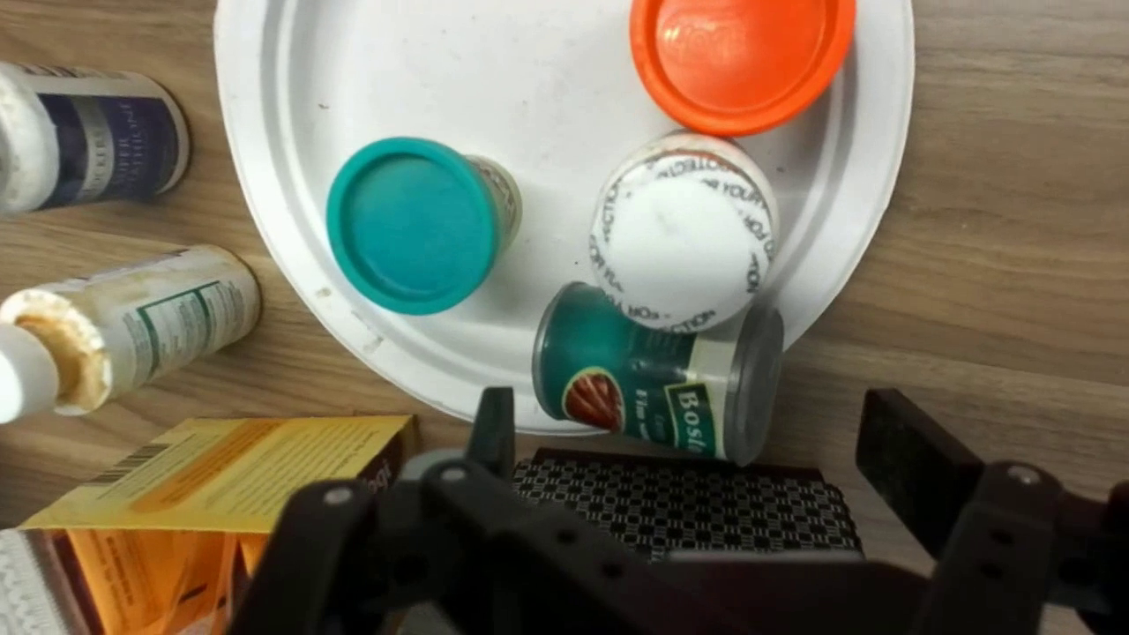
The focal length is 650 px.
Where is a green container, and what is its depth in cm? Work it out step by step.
Pixel: (676, 389)
Endpoints: (535, 343), (774, 390)
Size in pixels = sqrt((774 - 535)^2 + (390 - 343)^2) = 244 px
Actual size ≈ 6.9 cm
Depth = focal length * actual size / size in pixels = 650 * 6.9 / 244 = 18.4 cm
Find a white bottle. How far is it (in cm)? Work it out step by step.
Pixel: (108, 329)
Endpoints: (108, 272), (137, 386)
Size in pixels = sqrt((137 - 108)^2 + (386 - 272)^2) = 118 px
Actual size ≈ 3.8 cm
Depth = focal length * actual size / size in pixels = 650 * 3.8 / 118 = 20.9 cm
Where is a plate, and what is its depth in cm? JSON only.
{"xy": [496, 76], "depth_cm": 21.7}
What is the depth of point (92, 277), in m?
0.208
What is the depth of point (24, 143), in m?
0.190
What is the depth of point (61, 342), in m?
0.192
